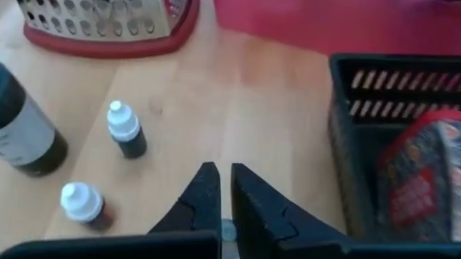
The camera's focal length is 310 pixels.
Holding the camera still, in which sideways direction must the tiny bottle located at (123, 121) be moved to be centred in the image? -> Right.
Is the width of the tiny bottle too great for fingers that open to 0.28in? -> Yes.
